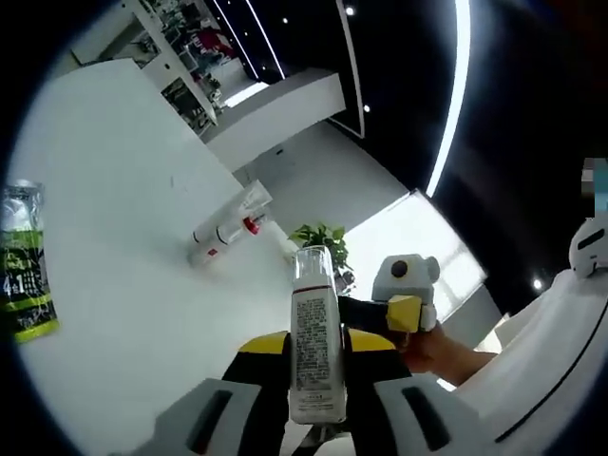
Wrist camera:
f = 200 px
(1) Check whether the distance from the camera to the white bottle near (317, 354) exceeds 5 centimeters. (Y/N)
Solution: Y
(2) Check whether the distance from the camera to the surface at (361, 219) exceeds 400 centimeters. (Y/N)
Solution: N
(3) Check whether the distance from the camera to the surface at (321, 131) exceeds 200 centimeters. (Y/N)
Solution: Y
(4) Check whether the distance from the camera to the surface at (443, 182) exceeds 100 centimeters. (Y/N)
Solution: Y
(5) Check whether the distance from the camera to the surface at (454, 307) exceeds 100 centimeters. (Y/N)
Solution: Y
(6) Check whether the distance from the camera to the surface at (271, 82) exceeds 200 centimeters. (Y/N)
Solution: Y
